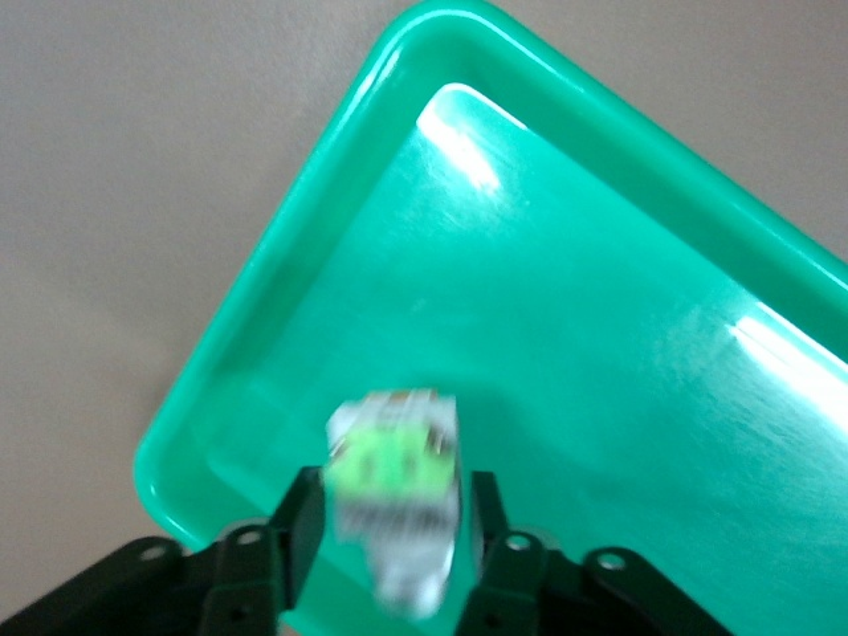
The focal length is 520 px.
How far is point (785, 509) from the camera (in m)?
0.207
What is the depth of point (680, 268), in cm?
19.4
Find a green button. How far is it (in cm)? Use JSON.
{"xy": [395, 493], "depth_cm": 13.9}
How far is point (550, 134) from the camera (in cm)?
19.0
